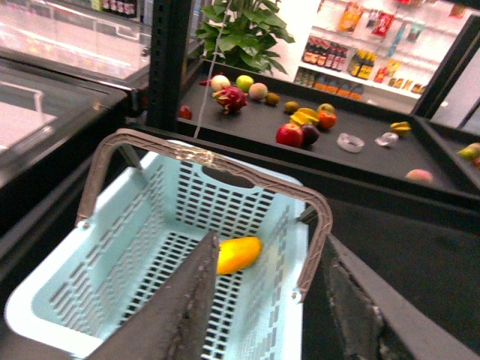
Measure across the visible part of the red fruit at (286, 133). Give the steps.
Actual span ≈ 9.4 cm
Edges: (277, 131), (303, 137)
Span in pixels = √((303 - 277)² + (137 - 131)²) = 27 px
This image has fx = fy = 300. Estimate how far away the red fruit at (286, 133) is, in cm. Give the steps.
Distance from the camera = focal length × actual span / span in pixels = 300 × 9.4 / 27 = 104.4 cm
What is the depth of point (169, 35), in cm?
71.6
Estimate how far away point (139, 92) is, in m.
0.823
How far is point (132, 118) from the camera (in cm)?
85.2
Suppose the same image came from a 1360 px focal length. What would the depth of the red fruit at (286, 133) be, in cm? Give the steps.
Distance from the camera = focal length × actual span / span in pixels = 1360 × 9.4 / 27 = 473.5 cm
